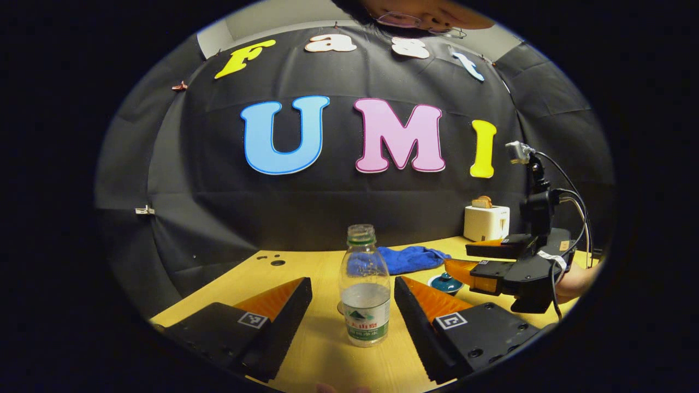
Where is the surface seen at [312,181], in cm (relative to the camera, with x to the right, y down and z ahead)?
(-13.8, -7.0, 56.9)

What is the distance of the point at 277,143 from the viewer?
0.520 m

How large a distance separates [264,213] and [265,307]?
56.4 cm

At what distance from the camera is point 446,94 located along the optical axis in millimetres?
548

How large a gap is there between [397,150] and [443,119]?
0.271 m

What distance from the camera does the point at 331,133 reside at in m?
0.539

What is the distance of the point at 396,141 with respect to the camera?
1.851 ft

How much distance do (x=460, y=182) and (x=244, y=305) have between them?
785 mm

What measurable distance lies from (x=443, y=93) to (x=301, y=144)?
2.080ft

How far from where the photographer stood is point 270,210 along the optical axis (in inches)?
22.84

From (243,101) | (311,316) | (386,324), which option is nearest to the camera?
(386,324)

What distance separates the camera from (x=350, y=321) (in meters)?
0.161

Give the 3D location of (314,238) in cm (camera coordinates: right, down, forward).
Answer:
(-14.8, 16.1, 63.3)

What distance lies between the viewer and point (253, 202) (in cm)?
56.4

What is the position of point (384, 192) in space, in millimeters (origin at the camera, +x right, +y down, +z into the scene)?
(107, -31, 613)

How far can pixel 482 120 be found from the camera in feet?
1.893

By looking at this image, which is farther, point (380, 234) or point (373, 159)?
point (380, 234)

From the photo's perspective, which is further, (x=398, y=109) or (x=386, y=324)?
(x=398, y=109)

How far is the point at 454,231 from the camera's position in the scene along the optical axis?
0.702 m

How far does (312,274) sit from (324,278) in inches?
1.87

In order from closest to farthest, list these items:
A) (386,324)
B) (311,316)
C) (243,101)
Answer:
1. (386,324)
2. (311,316)
3. (243,101)

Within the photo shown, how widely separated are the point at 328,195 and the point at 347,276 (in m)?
0.447

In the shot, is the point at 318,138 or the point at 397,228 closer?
the point at 318,138
